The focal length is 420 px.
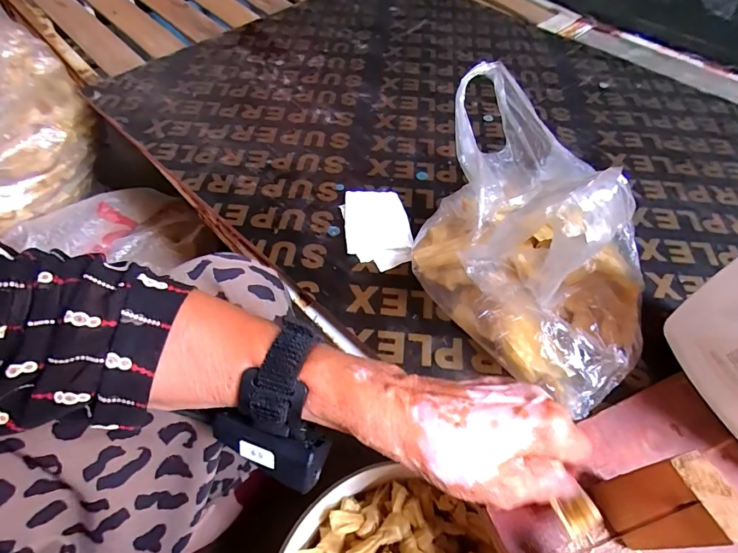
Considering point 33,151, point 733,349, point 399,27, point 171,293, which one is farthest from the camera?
point 399,27

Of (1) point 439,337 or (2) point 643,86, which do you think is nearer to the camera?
(1) point 439,337

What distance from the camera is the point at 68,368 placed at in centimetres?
22.4

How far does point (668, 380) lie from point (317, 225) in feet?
1.122

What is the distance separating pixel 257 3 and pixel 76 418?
79.3 cm

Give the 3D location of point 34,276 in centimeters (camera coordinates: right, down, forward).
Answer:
(-17.8, 0.0, 22.2)

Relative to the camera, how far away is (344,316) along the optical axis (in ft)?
1.235

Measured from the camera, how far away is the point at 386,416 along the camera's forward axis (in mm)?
211

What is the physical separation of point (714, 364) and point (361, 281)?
11.19 inches

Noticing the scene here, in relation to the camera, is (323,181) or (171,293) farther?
(323,181)

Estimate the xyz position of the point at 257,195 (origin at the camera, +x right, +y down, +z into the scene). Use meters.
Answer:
(-0.125, -0.090, 0.467)

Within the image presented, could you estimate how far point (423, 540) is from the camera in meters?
0.422

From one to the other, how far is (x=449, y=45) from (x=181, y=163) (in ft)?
1.500

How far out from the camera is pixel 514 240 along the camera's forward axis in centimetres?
34.6

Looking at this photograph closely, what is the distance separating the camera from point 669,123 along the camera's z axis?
563 millimetres

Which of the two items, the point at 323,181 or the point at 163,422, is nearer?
the point at 163,422

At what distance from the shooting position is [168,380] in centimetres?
22.8

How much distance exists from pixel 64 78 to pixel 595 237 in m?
0.800

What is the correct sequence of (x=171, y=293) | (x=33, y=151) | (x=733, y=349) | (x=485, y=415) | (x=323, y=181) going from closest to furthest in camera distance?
(x=485, y=415)
(x=171, y=293)
(x=733, y=349)
(x=323, y=181)
(x=33, y=151)

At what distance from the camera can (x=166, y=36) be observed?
69.2 cm

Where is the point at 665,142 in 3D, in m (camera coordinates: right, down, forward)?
(0.384, -0.173, 0.540)

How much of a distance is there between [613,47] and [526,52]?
7.59 inches

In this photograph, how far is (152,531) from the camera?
1.047 feet
